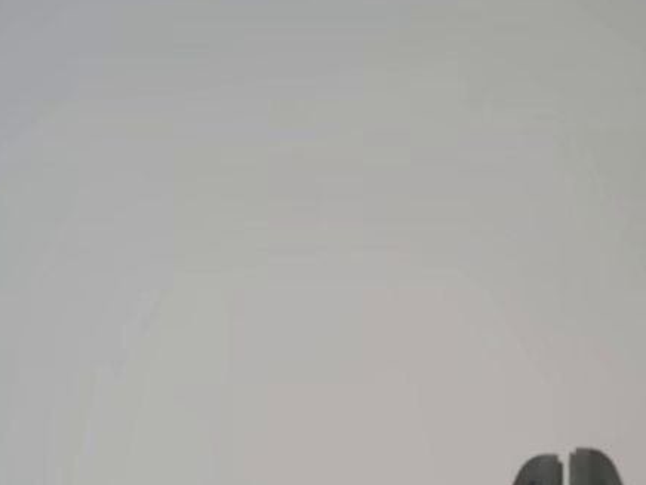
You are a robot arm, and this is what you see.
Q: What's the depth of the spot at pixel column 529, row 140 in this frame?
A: The camera is 54.4 centimetres from the spot at pixel column 529, row 140.
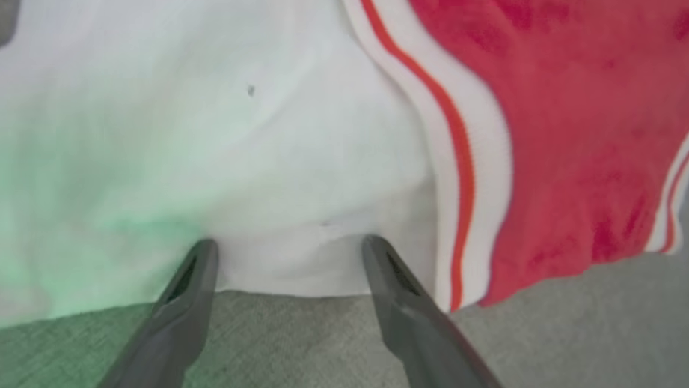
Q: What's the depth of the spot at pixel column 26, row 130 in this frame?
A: The camera is 7.9 centimetres from the spot at pixel column 26, row 130.
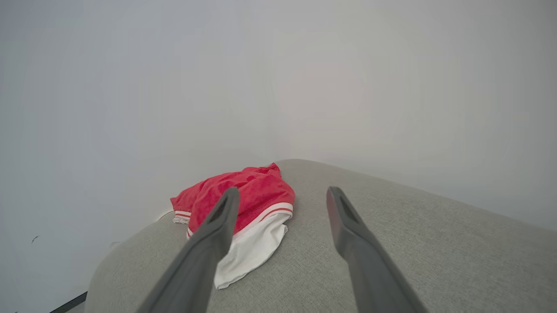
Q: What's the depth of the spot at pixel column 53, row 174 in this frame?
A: The camera is 67.0 centimetres from the spot at pixel column 53, row 174.
